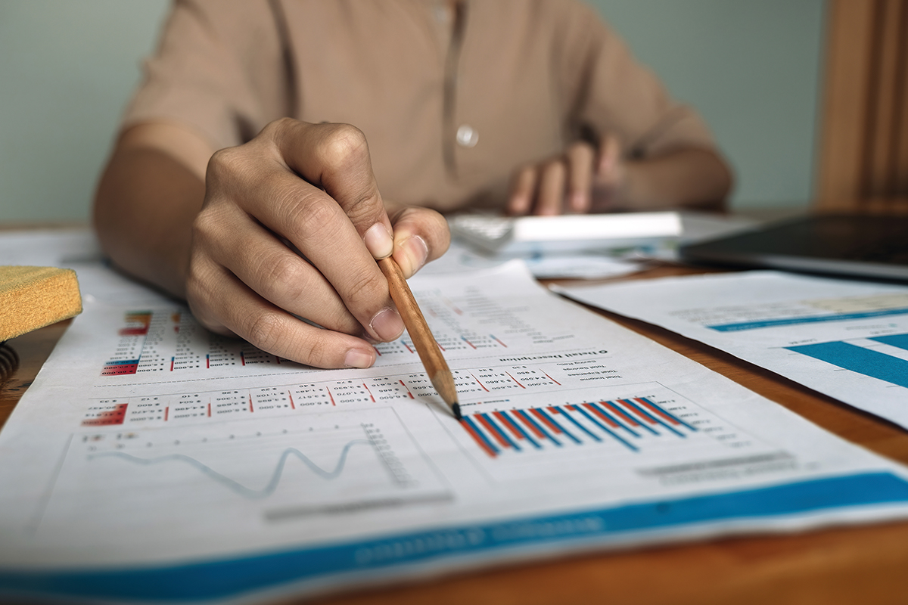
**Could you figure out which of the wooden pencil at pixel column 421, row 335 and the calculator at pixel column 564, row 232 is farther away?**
The calculator.

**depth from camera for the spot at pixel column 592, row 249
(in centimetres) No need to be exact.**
Approx. 52 centimetres.

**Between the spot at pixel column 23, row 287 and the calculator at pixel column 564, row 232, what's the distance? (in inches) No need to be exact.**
Approx. 12 inches.

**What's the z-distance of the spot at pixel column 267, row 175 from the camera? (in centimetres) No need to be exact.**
Approx. 28 centimetres.

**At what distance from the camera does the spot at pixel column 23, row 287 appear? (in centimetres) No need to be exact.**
Approx. 27 centimetres.

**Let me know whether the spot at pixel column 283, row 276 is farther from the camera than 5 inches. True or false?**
True.

